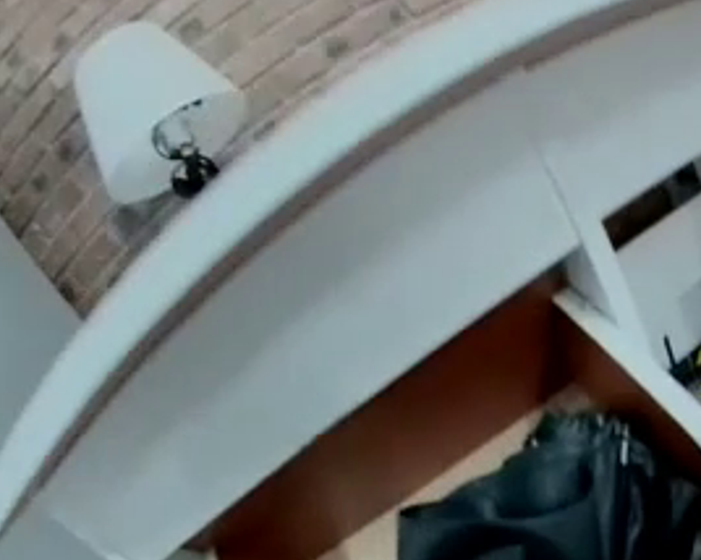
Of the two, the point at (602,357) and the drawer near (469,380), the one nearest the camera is the point at (602,357).
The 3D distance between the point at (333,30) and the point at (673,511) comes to 767 millimetres.
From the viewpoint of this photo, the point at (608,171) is 149 millimetres away.
